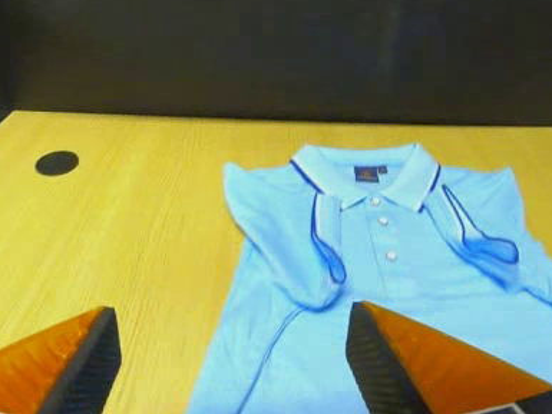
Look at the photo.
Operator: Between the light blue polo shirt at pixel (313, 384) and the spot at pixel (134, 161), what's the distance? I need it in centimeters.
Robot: 34.3
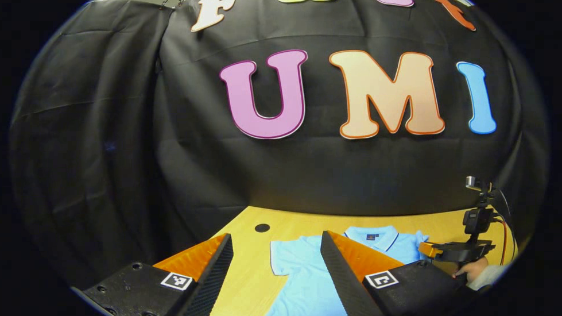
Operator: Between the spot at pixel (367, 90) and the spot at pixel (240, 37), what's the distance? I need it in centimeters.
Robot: 47.5
